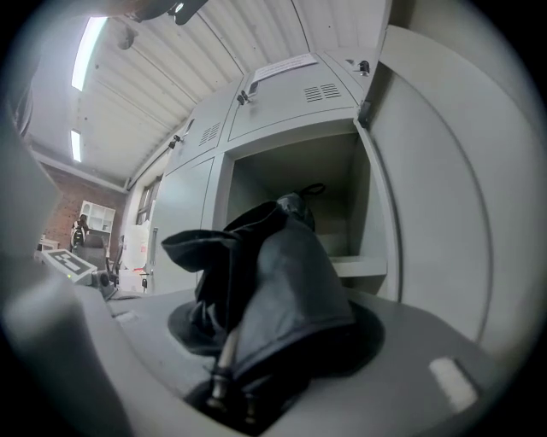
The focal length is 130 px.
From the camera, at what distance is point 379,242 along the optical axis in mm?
176

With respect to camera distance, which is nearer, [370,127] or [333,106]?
[370,127]

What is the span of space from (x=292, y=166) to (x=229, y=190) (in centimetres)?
16.7

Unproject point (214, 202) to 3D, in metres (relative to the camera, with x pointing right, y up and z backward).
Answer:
(-0.107, 0.027, -0.215)

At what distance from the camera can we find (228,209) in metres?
0.253

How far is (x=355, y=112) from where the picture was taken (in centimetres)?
15.1

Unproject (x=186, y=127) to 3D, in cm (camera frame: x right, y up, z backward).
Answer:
(-35.8, 37.0, -40.1)

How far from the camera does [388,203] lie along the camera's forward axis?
0.376ft

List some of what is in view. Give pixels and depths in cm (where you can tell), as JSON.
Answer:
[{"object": "shelf", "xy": [360, 266], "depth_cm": 15.7}, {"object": "black umbrella", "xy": [265, 290]}]

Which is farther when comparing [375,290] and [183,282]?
[183,282]

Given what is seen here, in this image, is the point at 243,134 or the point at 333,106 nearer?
the point at 333,106

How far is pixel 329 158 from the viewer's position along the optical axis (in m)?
0.271

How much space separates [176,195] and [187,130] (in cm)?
31.4

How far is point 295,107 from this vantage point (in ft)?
0.658

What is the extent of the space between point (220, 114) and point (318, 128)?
0.311 metres

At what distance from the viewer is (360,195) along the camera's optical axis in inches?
10.50

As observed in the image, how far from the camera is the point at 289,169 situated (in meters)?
0.318

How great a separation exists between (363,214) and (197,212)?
1.152ft
